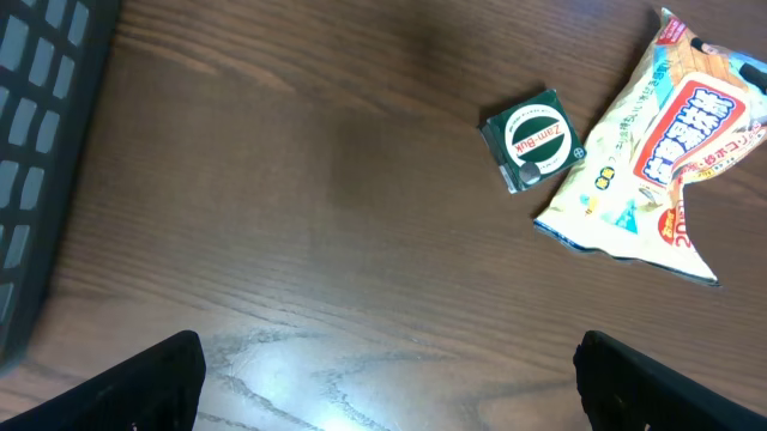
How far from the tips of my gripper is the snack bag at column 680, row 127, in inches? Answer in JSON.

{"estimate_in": 12.0}

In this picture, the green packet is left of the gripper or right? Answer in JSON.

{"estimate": "right"}

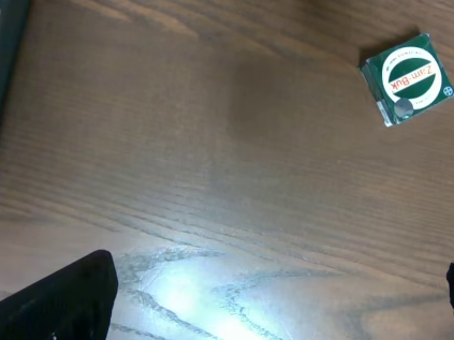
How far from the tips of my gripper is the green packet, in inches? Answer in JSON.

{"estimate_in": 10.1}

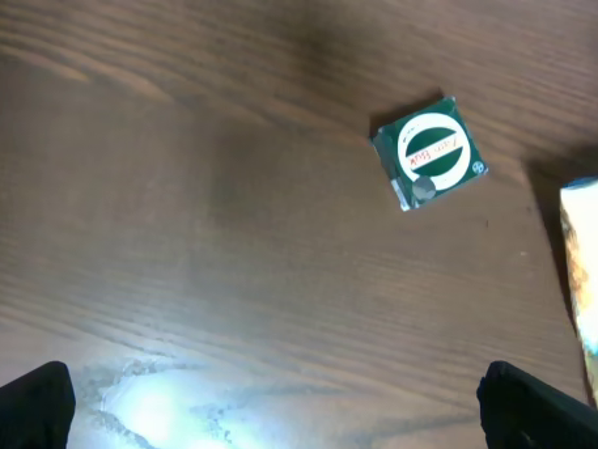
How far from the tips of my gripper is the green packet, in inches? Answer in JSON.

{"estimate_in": 10.1}

